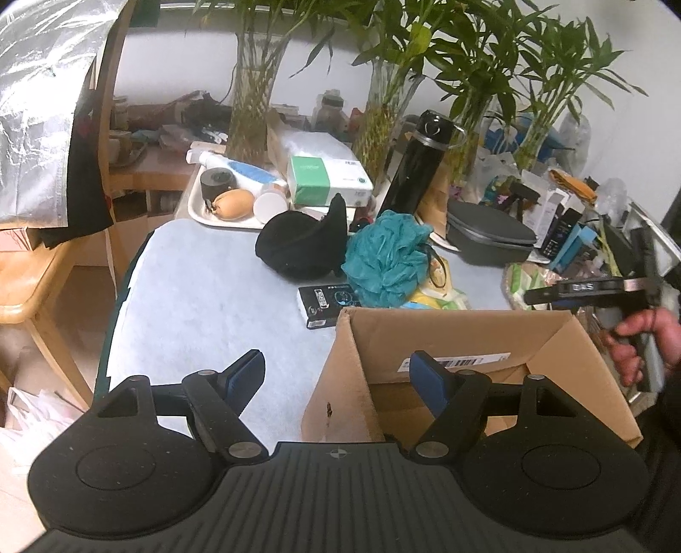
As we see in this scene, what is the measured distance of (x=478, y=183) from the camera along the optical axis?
0.739 metres

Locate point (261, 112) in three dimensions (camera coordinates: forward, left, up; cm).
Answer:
(52.3, 14.5, 32.2)

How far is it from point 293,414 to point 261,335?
100 millimetres

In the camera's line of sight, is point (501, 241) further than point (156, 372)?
Yes

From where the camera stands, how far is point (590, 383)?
0.229 m

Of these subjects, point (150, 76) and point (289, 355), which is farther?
point (150, 76)

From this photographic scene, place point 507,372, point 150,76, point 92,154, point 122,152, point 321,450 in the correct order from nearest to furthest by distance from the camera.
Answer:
1. point 321,450
2. point 507,372
3. point 92,154
4. point 122,152
5. point 150,76

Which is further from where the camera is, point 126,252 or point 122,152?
point 126,252

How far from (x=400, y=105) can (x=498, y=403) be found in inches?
23.06

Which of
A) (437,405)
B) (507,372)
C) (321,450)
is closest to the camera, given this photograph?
(321,450)

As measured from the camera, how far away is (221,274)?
0.397m

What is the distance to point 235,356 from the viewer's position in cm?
32.0

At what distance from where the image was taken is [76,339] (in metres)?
0.675

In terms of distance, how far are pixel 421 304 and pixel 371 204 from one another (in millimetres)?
234

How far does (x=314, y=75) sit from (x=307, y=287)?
0.863 meters

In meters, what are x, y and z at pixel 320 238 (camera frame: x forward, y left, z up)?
(0.357, 0.020, 0.051)

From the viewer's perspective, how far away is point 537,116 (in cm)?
63.3

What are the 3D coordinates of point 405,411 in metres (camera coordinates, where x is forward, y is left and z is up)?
(0.313, -0.072, -0.137)

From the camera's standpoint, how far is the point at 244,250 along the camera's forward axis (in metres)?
0.441

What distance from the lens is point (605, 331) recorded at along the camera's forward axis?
0.532m

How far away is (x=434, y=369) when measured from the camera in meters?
0.110

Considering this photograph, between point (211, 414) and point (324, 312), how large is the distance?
0.981ft

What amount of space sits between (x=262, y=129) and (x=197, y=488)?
23.78 inches
